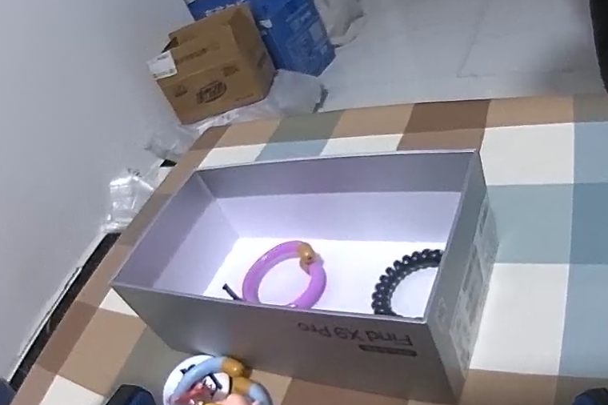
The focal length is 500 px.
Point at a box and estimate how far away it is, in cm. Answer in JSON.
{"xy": [368, 209], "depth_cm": 27.0}
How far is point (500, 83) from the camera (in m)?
1.148
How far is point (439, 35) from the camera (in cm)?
143.0
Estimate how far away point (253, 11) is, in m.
1.231
